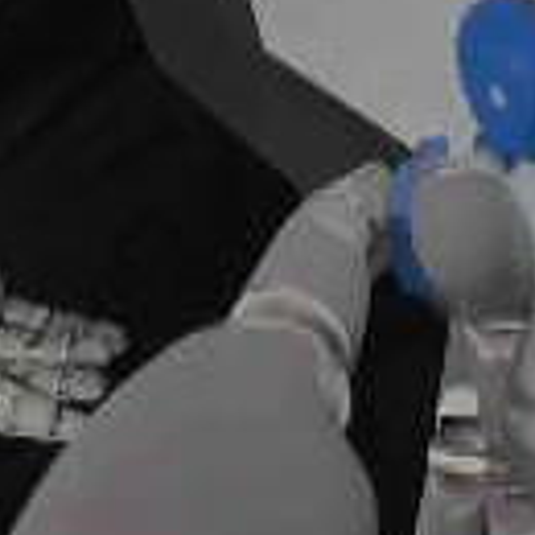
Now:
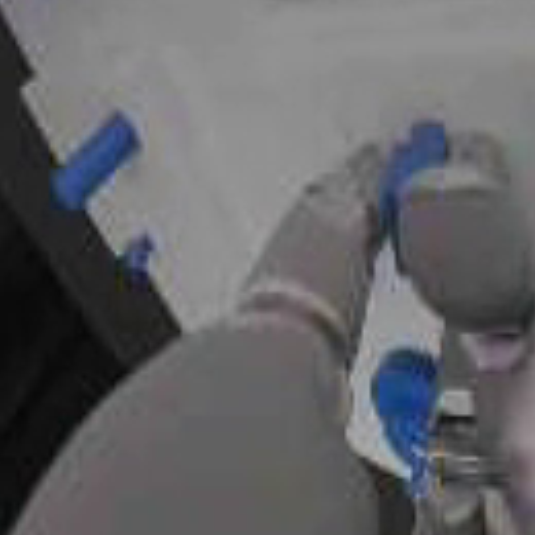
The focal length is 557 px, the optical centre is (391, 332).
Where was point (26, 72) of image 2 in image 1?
out of view
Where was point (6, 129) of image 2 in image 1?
out of view
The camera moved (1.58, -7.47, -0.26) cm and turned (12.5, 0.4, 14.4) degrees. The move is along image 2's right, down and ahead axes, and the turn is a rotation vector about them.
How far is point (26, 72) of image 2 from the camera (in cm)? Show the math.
Match in image 1: out of view, so can't triangulate
Estimated depth ≈ 27.7 cm
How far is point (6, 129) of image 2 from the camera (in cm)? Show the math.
Match in image 1: out of view, so can't triangulate
Estimated depth ≈ 37.9 cm
